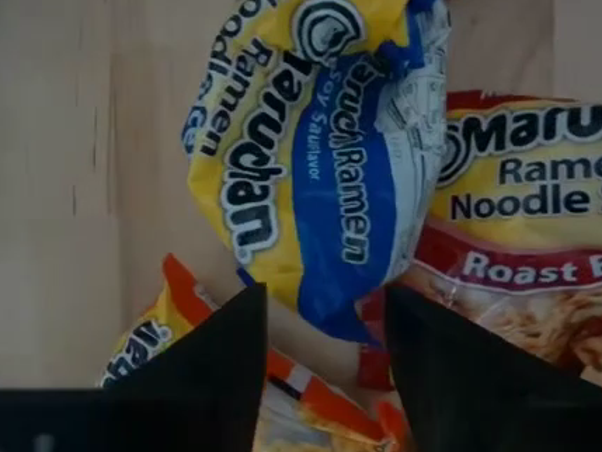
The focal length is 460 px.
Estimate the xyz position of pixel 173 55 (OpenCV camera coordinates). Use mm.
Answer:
(-56, -74, 196)

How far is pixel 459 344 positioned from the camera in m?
0.073

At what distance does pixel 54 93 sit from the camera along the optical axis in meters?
0.202

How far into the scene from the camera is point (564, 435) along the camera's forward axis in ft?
0.159

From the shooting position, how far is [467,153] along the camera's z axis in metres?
0.145

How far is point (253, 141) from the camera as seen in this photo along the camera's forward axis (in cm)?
12.2

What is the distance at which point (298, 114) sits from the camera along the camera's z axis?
0.123 meters

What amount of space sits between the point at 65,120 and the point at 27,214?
0.046 meters

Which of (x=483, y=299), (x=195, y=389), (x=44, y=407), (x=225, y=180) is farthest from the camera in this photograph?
(x=483, y=299)

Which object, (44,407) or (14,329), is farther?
(14,329)

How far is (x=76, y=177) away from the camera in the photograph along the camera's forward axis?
0.201 metres

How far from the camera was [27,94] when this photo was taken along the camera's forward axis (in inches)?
7.98

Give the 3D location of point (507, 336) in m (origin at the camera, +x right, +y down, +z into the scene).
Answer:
(0.070, 0.037, 0.154)

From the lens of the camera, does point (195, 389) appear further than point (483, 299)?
No

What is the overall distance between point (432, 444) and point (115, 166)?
0.564ft

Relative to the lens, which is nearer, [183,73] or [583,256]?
[583,256]

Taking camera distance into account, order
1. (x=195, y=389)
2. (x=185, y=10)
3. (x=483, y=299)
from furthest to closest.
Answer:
(x=185, y=10)
(x=483, y=299)
(x=195, y=389)

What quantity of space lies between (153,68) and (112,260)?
0.087 m

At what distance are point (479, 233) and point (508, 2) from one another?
106mm

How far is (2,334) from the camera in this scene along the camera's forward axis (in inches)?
8.08

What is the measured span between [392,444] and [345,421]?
1.7 centimetres

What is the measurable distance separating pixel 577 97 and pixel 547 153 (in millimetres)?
71

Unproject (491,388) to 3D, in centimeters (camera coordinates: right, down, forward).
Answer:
(2.6, 2.2, 6.2)
